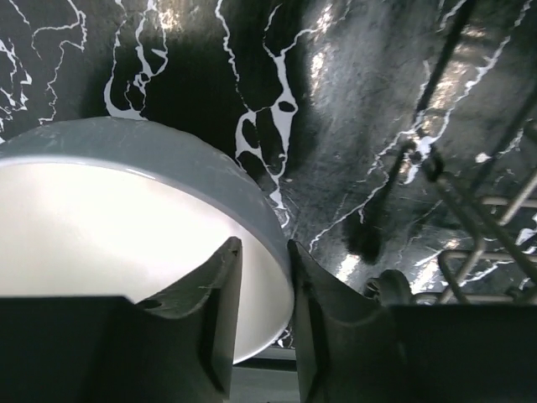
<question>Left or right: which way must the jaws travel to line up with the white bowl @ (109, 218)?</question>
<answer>left</answer>
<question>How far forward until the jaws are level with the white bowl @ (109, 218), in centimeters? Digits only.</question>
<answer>1.3</answer>
